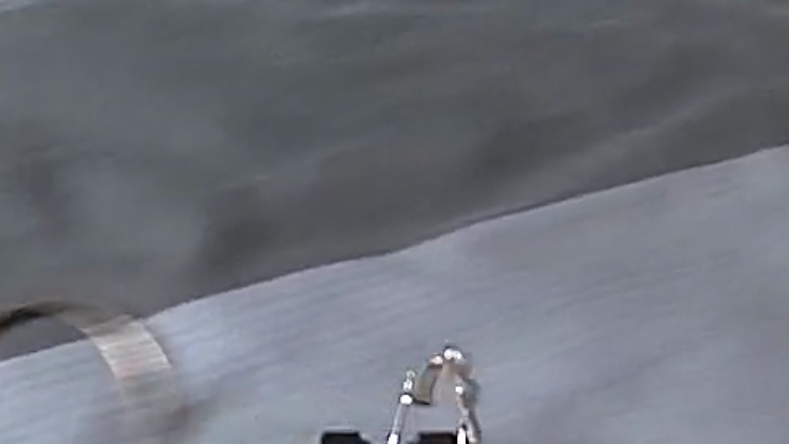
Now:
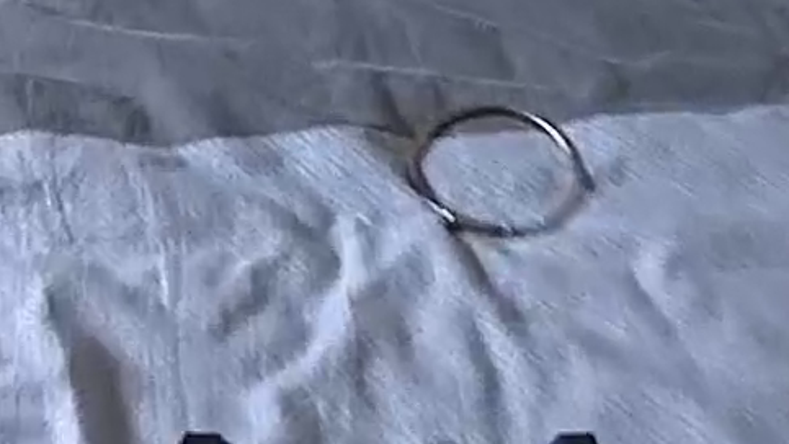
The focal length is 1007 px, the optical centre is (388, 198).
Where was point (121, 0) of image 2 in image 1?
out of view
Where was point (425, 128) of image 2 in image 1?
out of view
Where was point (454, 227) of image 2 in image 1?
out of view
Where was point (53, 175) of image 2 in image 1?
out of view
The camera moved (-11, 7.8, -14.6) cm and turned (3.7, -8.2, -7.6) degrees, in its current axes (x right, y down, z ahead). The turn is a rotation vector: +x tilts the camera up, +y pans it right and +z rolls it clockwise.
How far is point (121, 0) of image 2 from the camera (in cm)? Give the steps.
In image 1: out of view, so can't triangulate
Estimated depth ≈ 45.7 cm
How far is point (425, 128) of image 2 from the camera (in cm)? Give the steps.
In image 1: out of view, so can't triangulate
Estimated depth ≈ 42.1 cm
